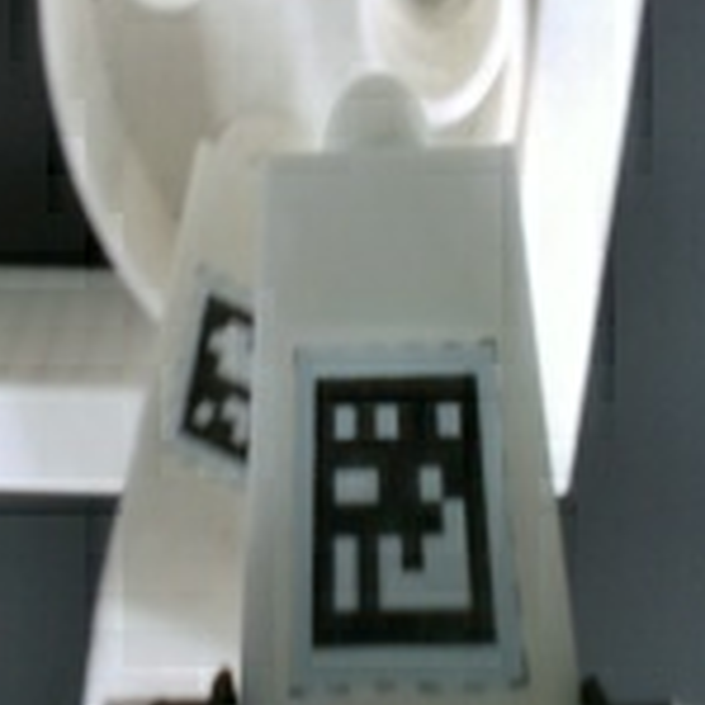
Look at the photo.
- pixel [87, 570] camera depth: 0.256 m
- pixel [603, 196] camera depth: 0.168 m
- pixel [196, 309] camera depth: 0.149 m
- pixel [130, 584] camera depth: 0.127 m
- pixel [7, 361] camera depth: 0.196 m
